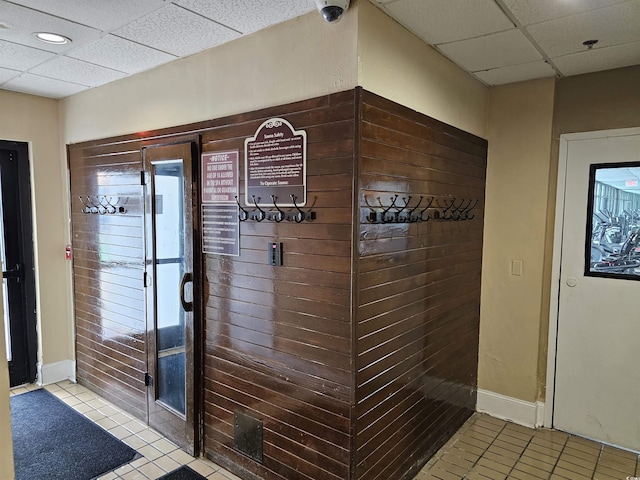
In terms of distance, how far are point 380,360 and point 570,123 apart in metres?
2.21

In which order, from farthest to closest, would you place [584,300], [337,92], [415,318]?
[584,300] > [415,318] > [337,92]

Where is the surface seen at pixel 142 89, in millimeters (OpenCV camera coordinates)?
(-1264, -1072, 2982)

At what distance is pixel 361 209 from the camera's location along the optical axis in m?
1.95

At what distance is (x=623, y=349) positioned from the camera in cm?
285

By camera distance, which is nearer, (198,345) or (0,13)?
(0,13)

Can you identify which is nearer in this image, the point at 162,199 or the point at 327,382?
the point at 327,382

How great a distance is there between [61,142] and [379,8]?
317cm

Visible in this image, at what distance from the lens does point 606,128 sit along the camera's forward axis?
2844 millimetres

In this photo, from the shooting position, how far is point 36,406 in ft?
11.0

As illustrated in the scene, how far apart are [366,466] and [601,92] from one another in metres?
2.83

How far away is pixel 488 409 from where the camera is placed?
131 inches

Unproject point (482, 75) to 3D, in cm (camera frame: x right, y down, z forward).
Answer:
(114, -115, 293)

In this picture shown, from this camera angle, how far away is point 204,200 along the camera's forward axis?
8.46ft

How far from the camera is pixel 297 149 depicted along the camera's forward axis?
2102 mm

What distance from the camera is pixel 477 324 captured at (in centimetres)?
333

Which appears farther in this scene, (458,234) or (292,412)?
(458,234)

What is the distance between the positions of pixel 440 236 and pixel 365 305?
0.92 m

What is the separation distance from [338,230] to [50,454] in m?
2.46

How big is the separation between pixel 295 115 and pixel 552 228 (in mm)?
2126

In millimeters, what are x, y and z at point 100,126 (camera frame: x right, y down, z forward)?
(-1766, -913, 3369)

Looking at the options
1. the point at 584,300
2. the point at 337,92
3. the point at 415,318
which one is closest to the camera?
the point at 337,92

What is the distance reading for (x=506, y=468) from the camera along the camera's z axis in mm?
2625
